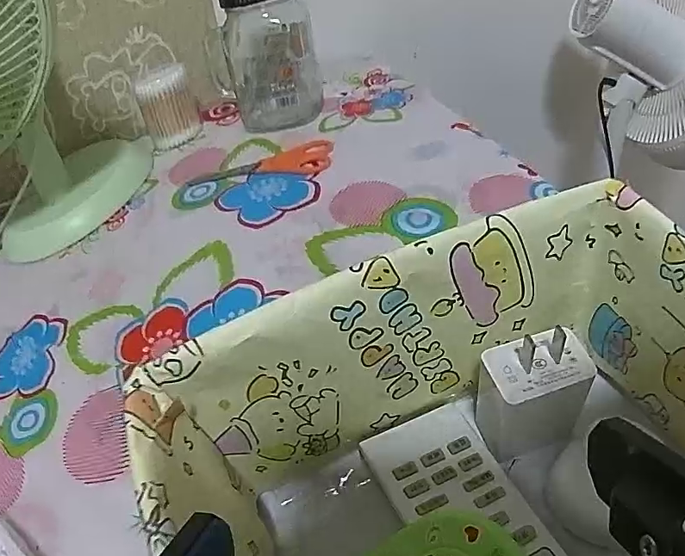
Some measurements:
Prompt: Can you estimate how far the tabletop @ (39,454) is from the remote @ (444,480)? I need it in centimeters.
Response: 24.1

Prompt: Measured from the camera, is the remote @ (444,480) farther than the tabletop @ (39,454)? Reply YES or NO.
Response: NO

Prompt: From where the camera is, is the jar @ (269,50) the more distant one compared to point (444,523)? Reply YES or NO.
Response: YES

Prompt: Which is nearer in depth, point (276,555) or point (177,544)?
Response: point (177,544)

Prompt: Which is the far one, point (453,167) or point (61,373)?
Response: point (453,167)

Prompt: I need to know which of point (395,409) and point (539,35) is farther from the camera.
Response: point (539,35)

